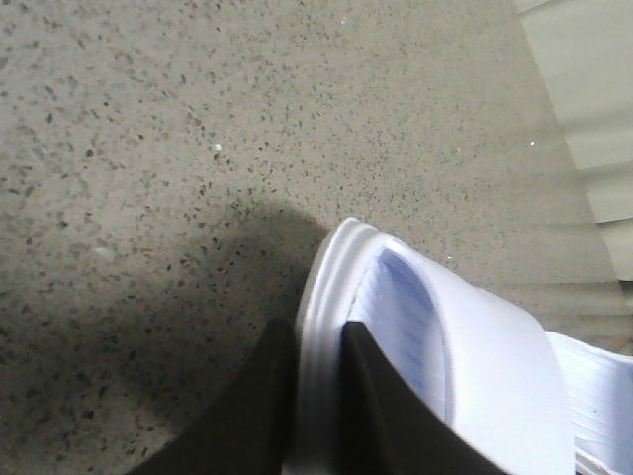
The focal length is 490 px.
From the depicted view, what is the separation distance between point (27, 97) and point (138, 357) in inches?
3.09

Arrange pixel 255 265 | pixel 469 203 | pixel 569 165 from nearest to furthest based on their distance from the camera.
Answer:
pixel 255 265 < pixel 469 203 < pixel 569 165

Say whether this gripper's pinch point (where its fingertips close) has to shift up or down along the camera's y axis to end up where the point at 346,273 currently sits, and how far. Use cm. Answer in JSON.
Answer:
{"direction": "up", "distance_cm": 1.8}

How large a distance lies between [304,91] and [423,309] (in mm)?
116

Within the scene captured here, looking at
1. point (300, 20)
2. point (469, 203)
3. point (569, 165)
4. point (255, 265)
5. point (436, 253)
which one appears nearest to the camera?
point (255, 265)

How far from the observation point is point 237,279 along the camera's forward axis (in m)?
0.179

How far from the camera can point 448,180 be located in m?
0.336

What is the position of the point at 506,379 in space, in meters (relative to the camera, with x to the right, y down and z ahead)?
(0.061, 0.052, 0.158)

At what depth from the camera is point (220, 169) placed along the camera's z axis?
0.178 m

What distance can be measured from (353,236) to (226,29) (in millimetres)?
98

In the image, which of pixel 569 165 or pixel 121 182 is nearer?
pixel 121 182

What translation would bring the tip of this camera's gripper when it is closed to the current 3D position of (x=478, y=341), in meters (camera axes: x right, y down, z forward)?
(0.051, 0.006, 0.036)

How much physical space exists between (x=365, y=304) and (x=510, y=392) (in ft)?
0.180

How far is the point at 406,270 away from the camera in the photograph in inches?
6.12

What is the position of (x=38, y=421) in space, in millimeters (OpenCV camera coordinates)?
(-70, 51, 124)

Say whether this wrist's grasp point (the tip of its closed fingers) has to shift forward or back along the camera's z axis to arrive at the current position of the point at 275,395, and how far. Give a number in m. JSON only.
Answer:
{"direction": "back", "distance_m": 0.035}

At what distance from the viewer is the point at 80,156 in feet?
0.455

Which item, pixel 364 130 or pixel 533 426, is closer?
pixel 533 426

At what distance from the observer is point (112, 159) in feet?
0.479

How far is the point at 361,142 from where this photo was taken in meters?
0.254

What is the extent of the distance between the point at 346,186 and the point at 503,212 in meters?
0.231

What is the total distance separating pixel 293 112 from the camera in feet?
0.699

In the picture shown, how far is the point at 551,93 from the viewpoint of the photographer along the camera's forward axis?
580 mm

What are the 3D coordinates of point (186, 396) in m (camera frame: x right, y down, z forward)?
(-0.042, 0.057, 0.157)

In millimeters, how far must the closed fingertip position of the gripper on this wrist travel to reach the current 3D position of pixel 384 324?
47

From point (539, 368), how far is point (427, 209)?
0.143m
